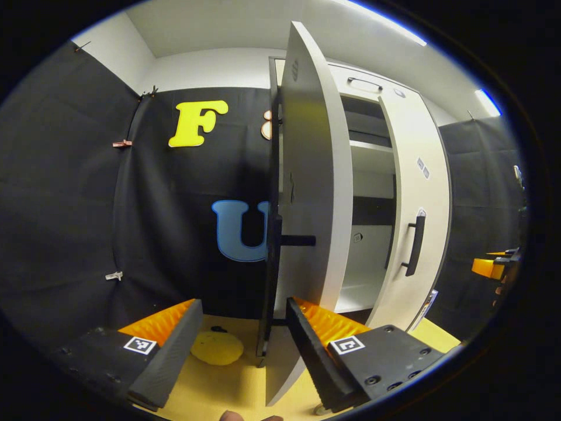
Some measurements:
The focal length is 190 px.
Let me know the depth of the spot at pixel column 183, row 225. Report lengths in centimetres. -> roughly 69.7cm
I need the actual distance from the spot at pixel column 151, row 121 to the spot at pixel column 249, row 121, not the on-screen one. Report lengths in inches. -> roughly 19.3in
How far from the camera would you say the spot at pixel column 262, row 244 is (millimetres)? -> roughly 740mm
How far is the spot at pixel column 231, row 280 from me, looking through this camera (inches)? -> roughly 28.5in
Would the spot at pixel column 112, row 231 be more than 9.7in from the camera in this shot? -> yep
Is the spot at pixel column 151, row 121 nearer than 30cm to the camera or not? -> nope
